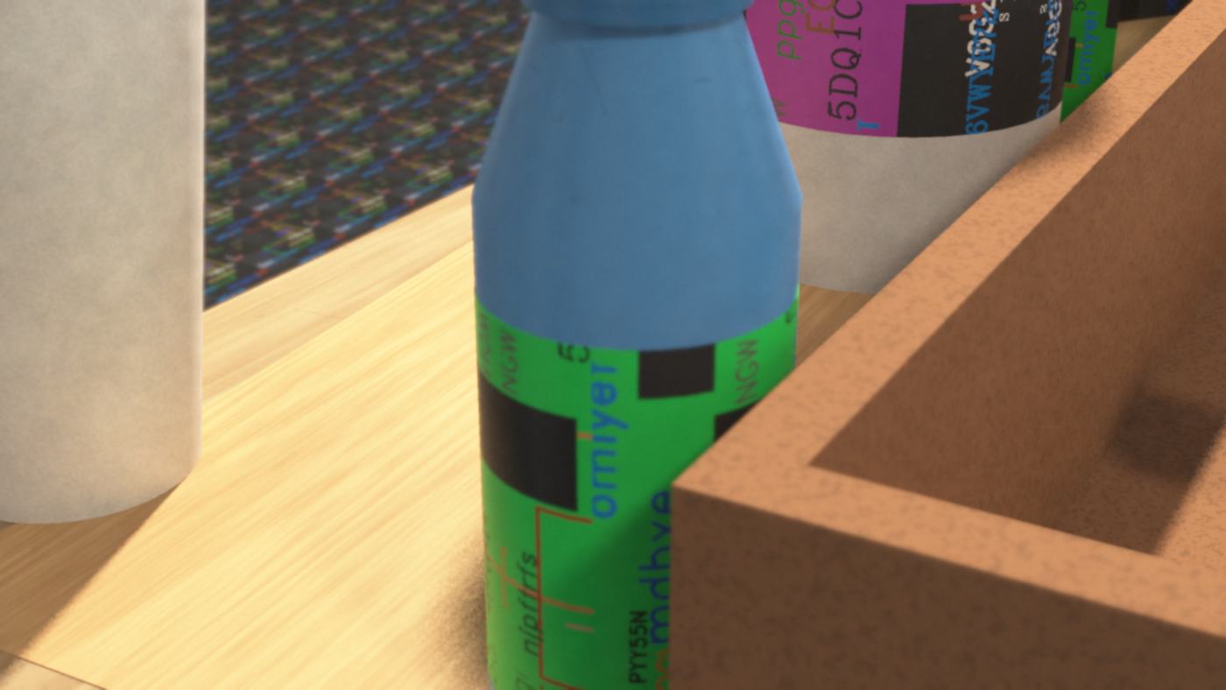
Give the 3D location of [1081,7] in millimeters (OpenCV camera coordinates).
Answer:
(126, -91, 479)

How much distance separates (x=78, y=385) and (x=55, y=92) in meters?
0.06

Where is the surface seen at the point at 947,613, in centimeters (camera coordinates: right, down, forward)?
(3.5, 2.8, 18.6)

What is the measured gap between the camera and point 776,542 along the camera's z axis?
0.19 metres

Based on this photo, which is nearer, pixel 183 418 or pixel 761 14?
pixel 183 418

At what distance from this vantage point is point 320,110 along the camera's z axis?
2.98m

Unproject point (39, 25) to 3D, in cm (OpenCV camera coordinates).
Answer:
(-9.3, -5.2, 28.8)

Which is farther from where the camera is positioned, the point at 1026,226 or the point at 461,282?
the point at 461,282

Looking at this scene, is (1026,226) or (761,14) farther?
(761,14)

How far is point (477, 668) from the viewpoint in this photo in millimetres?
294

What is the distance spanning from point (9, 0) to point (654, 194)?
0.13 m

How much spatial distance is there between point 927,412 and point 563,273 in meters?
0.06

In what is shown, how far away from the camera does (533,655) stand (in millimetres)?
250

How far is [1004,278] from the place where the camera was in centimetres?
25.9

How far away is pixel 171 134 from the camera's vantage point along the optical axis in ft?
1.04

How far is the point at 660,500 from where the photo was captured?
23.3 centimetres

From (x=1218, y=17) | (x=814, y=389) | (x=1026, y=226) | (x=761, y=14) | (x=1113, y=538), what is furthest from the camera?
(x=761, y=14)

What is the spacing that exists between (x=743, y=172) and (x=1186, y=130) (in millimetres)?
168

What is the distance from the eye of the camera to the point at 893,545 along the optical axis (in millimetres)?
186

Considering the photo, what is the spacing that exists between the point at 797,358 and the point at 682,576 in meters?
0.20

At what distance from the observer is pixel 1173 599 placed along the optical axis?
0.581 ft

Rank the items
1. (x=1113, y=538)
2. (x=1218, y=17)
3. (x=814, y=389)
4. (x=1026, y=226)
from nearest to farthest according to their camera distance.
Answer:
(x=814, y=389)
(x=1026, y=226)
(x=1113, y=538)
(x=1218, y=17)

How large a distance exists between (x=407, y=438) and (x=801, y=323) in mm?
103
